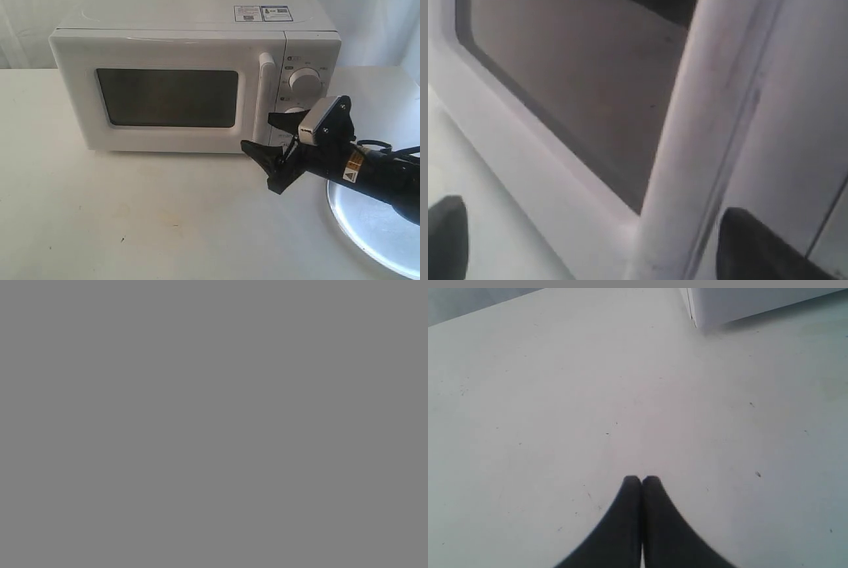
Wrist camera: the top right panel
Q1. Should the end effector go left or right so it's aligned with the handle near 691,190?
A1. Right.

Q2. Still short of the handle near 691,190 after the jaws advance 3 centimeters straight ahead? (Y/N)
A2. N.

